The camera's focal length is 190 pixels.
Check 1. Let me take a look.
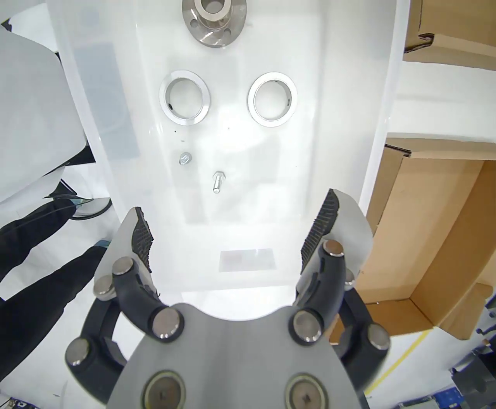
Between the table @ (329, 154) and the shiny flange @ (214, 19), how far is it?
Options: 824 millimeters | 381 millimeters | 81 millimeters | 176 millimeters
176 millimeters
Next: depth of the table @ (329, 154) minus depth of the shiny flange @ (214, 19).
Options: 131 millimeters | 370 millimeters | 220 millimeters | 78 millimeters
78 millimeters
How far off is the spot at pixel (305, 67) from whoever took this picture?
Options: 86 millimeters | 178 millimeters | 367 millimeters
178 millimeters
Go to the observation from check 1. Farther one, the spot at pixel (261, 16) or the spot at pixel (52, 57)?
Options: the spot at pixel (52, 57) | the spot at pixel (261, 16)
the spot at pixel (52, 57)
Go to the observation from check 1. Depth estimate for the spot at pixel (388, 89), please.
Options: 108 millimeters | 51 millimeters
108 millimeters
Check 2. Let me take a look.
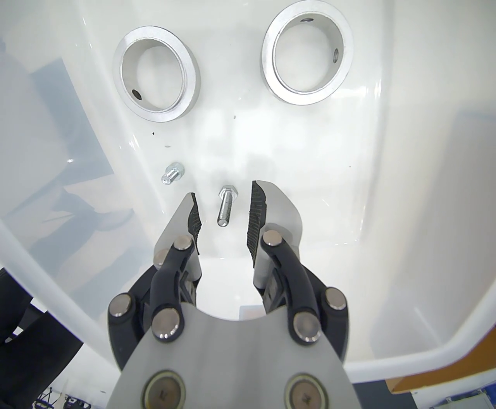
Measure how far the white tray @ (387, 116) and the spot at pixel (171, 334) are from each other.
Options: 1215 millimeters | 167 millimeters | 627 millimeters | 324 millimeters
167 millimeters
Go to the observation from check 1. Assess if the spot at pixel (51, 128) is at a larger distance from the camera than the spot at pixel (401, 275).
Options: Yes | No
No
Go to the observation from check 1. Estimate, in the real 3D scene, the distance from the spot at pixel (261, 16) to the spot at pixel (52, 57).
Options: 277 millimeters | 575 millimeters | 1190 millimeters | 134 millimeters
277 millimeters
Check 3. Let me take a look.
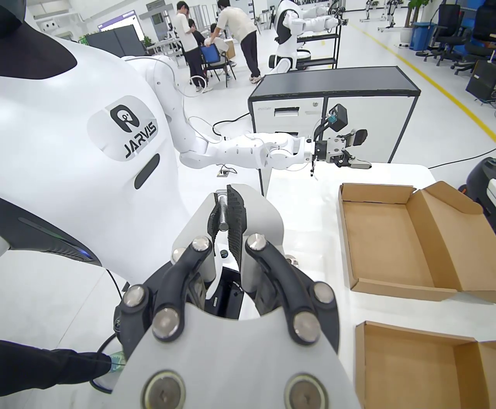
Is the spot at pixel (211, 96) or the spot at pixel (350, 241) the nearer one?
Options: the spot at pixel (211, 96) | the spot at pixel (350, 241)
the spot at pixel (350, 241)
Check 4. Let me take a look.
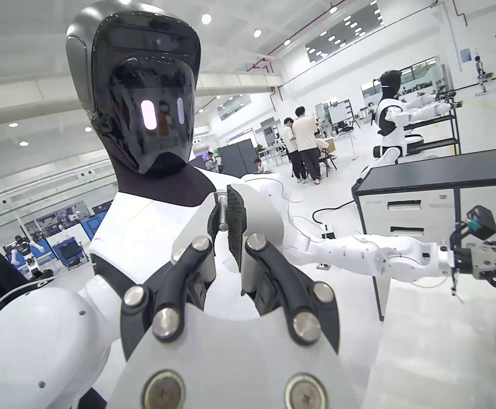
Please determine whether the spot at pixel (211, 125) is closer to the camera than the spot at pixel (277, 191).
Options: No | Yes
No
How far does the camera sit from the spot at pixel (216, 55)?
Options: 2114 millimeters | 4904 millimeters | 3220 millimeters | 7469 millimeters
4904 millimeters
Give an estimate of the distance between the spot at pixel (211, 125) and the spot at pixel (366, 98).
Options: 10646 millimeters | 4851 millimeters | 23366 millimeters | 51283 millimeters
4851 millimeters
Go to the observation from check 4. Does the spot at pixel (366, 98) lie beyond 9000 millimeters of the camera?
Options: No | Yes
No
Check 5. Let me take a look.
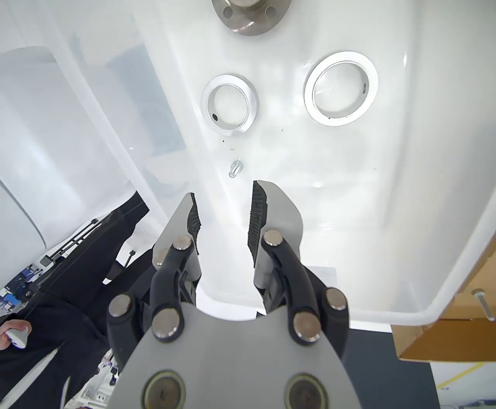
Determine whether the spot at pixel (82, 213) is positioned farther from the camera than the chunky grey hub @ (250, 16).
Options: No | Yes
Yes
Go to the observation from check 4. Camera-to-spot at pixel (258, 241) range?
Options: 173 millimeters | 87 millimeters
87 millimeters
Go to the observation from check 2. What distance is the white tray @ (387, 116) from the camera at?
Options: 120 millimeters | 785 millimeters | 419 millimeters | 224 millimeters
120 millimeters
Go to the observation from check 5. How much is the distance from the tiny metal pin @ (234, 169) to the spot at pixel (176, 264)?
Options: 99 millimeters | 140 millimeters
140 millimeters
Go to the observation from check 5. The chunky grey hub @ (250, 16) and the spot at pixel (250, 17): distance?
1 millimeter.
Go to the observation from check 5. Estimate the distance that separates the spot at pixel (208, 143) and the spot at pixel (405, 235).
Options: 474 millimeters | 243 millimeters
243 millimeters
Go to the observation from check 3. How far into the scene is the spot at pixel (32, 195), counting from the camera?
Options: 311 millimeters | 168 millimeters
168 millimeters
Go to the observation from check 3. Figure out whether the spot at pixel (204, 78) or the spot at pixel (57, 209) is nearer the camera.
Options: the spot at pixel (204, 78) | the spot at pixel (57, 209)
the spot at pixel (57, 209)
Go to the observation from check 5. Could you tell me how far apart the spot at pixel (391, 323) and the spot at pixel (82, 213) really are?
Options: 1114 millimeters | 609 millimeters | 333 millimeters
333 millimeters
